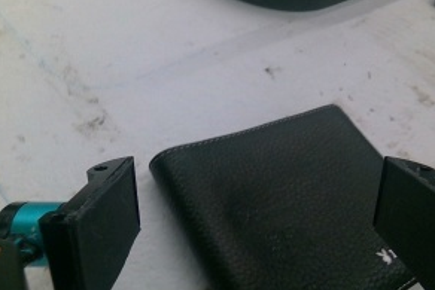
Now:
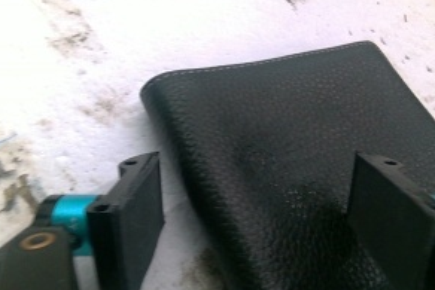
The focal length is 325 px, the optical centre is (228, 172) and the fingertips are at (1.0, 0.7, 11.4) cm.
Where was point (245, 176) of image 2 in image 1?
[234, 228]
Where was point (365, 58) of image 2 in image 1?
[330, 120]
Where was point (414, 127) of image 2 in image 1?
[374, 174]
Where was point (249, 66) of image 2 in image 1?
[234, 136]
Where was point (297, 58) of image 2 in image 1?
[273, 126]
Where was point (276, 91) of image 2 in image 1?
[256, 155]
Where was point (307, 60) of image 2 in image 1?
[281, 126]
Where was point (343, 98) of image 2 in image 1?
[312, 156]
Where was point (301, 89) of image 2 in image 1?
[277, 151]
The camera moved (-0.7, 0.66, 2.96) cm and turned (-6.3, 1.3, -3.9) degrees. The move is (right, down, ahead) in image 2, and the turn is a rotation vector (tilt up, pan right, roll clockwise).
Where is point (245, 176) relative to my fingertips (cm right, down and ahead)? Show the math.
Match in image 1: (234, 228)
Lens distortion: small
Without the rotation = (234, 228) rotated by (6.3, -1.3, 3.9) degrees = (224, 192)
Shift in x = 224 - 245 = -21 px
Pixels from centre = 224 - 228 = -4 px
Depth = (focal length * move right - pixels from centre * move ahead) / shift = (325 * (-0.7) - (-4) * 2.96) / (-21) = (-227.5 - (-11.84)) / (-21) = -215.66 / (-21) = 10.3 cm
Right of the camera = (x - centre x) * depth / focal length = (245 - 228) * 10.3 / 325 = 0.5 cm
Down from the camera = (y - centre y) * depth / focal length = (176 - 172) * 10.3 / 325 = 0.1 cm
From the fingertips = (right, down, depth) - fingertips = (0.5, 0.1, 10.3) - (1.0, 0.7, 11.4) = (-0.5, -0.6, -1.1) cm
Between the fingers? yes
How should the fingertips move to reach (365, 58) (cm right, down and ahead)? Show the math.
Match in image 1: (330, 120)
Lens distortion: small
Without the rotation = (330, 120) rotated by (6.3, -1.3, 3.9) degrees = (329, 90)
Shift in x = 329 - 365 = -36 px
Pixels from centre = 329 - 228 = 101 px
Depth = (focal length * move right - pixels from centre * move ahead) / shift = (325 * (-0.7) - 101 * 2.96) / (-36) = (-227.5 - 298.96) / (-36) = -526.46 / (-36) = 14.6 cm
Right of the camera = (x - centre x) * depth / focal length = (365 - 228) * 14.6 / 325 = 6.2 cm
Down from the camera = (y - centre y) * depth / focal length = (58 - 172) * 14.6 / 325 = -5.1 cm
From the fingertips = (right, down, depth) - fingertips = (6.2, -5.1, 14.6) - (1.0, 0.7, 11.4) = (5.2, -5.8, 3.2) cm
Between the fingers? no
